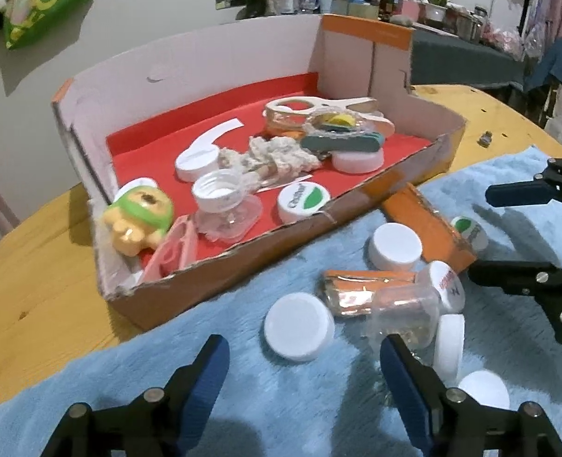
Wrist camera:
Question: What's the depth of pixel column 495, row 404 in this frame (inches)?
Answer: around 3.4 inches

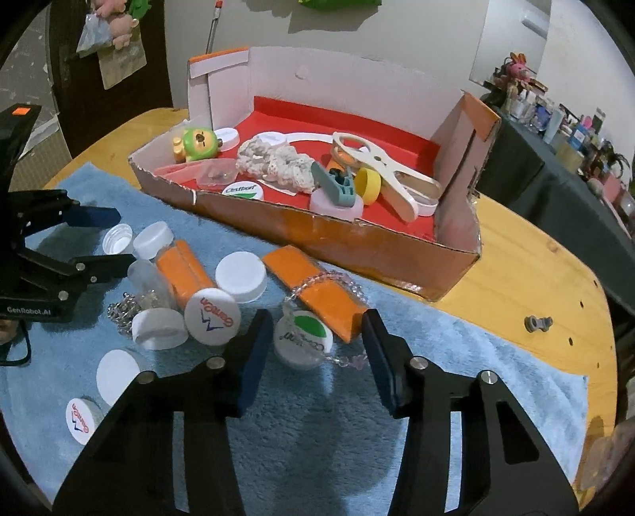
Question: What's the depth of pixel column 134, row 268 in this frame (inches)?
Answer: around 4.6 inches

